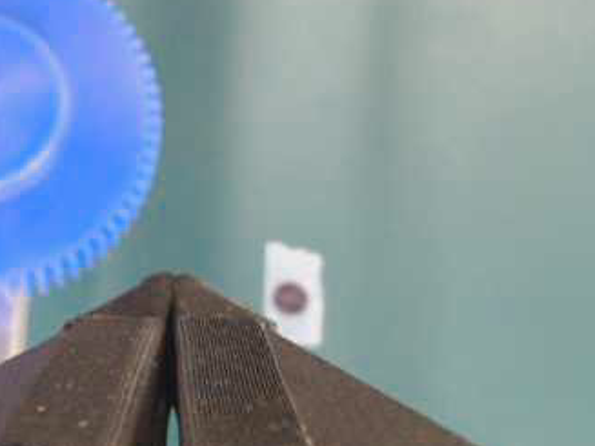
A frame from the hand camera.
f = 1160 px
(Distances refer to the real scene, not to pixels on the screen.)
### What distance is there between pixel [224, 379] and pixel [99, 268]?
It's about 0.247 m.

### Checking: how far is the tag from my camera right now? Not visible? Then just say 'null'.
It's 0.353 m away.

